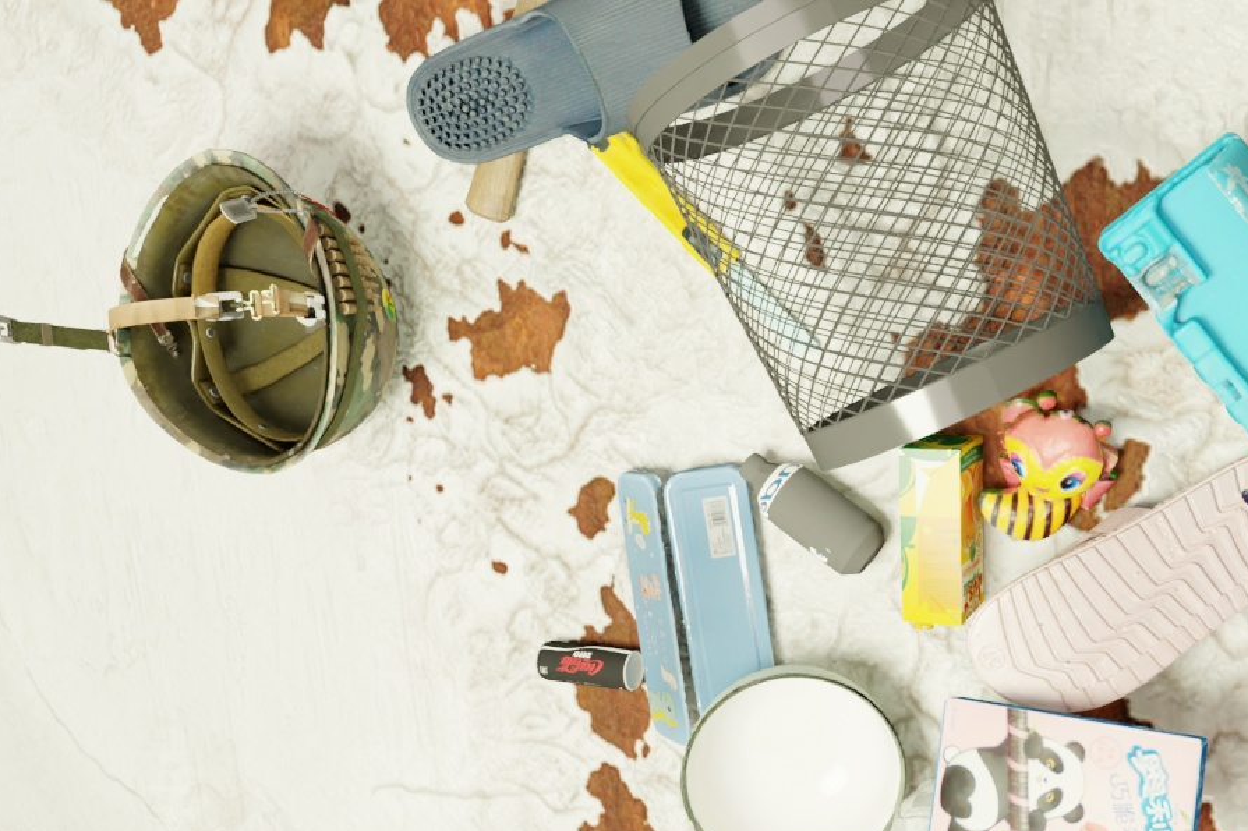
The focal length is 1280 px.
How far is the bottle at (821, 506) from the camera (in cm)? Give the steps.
Opposite edges: (744, 460), (875, 557)
True size ≈ 11.2 cm
Size in the image = √((875 − 744)² + (557 − 460)²) = 163 px
Distance = focal length × true size ÷ size in the image = 1280 × 11.2 ÷ 163 = 88.0 cm
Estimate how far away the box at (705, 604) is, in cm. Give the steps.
Opposite edges: (646, 471), (684, 745)
True size ≈ 20.2 cm
Size in the image = √((684 − 646)² + (745 − 471)²) = 277 px
Distance = focal length × true size ÷ size in the image = 1280 × 20.2 ÷ 277 = 93.3 cm
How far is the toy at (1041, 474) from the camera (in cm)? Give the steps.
Opposite edges: (1046, 390), (1046, 537)
True size ≈ 9.3 cm
Size in the image = 537 − 390 = 147 px
Distance = focal length × true size ÷ size in the image = 1280 × 9.3 ÷ 147 = 81.0 cm
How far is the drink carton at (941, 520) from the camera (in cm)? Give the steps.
Opposite edges: (940, 434), (942, 626)
True size ≈ 12.6 cm
Size in the image = √((942 − 940)² + (626 − 434)²) = 192 px
Distance = focal length × true size ÷ size in the image = 1280 × 12.6 ÷ 192 = 84.0 cm
